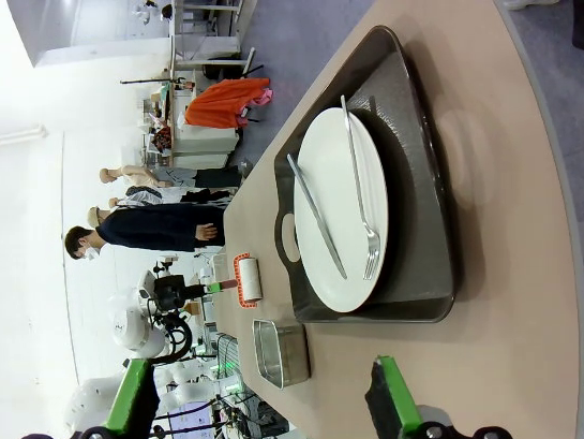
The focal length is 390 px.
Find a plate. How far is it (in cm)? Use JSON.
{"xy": [341, 209], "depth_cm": 48.9}
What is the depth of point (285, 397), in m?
0.841
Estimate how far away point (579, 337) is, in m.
0.198
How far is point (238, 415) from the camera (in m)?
2.261
